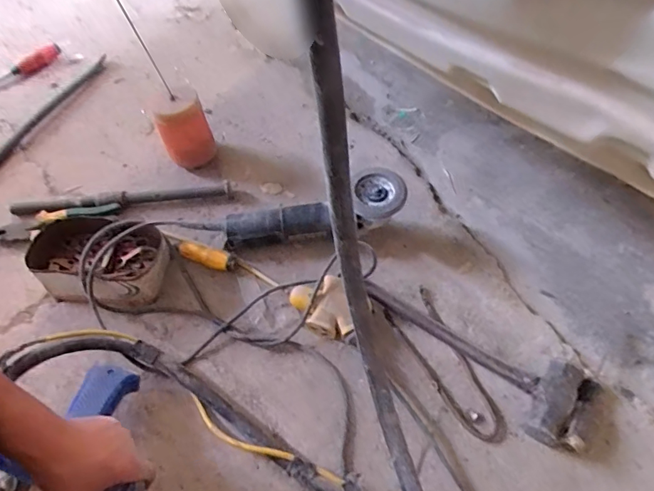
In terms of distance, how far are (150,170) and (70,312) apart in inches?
11.71

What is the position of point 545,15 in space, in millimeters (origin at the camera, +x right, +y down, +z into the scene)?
(119, -125, 248)

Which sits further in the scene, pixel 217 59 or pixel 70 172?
pixel 217 59

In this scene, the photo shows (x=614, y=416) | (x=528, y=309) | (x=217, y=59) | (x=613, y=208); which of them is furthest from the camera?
(x=217, y=59)

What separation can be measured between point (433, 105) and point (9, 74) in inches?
34.45

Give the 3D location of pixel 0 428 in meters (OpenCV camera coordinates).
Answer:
(-0.296, 0.166, 0.415)

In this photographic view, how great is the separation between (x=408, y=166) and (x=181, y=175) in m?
0.425

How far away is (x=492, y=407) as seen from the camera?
608 millimetres

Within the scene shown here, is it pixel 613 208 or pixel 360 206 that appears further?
pixel 613 208

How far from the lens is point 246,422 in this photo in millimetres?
581

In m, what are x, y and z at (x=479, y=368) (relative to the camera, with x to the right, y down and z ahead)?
(0.211, 0.170, 0.631)

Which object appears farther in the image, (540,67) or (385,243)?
(385,243)

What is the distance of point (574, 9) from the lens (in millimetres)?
237

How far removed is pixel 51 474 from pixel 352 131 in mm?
723

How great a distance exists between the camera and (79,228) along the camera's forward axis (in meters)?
0.705

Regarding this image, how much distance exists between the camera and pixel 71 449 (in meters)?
0.438

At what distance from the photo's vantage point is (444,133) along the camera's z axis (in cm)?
91.6

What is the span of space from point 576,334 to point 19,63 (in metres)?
1.170

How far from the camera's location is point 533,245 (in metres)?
0.752

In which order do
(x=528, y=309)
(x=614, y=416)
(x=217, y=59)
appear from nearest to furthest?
(x=614, y=416)
(x=528, y=309)
(x=217, y=59)

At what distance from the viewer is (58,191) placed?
80.4 cm

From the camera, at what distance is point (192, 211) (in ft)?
2.601

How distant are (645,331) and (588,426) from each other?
7.67 inches
